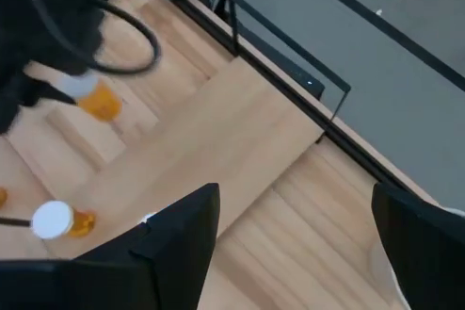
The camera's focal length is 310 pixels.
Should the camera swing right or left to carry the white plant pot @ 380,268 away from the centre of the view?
left

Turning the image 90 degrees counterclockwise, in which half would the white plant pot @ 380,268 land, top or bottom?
top

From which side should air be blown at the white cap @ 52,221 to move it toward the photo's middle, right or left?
left

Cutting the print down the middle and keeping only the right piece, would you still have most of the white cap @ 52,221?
no

